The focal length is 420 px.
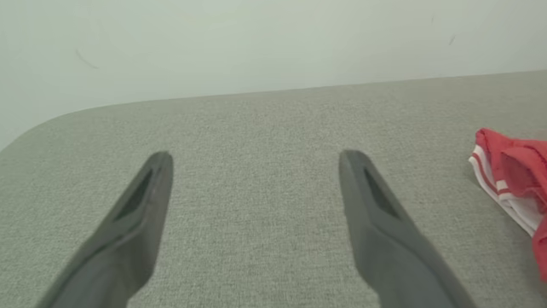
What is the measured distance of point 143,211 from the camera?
85mm

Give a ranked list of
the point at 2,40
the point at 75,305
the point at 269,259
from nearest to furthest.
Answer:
the point at 75,305 < the point at 269,259 < the point at 2,40

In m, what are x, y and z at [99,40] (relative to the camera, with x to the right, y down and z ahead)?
(-0.279, -0.183, 0.648)

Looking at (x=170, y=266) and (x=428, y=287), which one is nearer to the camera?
(x=428, y=287)

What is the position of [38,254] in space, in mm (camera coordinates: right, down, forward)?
(-168, 72, 287)

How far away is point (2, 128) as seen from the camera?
71.9cm

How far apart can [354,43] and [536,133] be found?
0.360 metres

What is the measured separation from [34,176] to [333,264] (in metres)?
0.302

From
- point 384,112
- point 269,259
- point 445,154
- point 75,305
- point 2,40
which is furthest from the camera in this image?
point 2,40

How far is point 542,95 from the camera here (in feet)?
1.436

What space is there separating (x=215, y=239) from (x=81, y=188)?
0.150 metres

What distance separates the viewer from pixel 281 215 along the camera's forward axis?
0.292 meters

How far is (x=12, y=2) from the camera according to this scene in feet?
2.022

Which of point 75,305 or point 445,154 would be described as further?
point 445,154

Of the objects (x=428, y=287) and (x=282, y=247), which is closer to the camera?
(x=428, y=287)

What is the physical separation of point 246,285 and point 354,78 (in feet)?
1.683

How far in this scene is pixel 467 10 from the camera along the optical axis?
64.5 centimetres

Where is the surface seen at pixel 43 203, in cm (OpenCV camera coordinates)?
(-19.5, 4.2, 34.0)

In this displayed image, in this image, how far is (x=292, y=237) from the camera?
0.899 feet

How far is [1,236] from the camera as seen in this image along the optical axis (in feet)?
1.021

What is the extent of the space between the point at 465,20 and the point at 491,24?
0.137ft

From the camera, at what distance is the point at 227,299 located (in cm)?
24.3

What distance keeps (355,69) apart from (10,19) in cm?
56.1
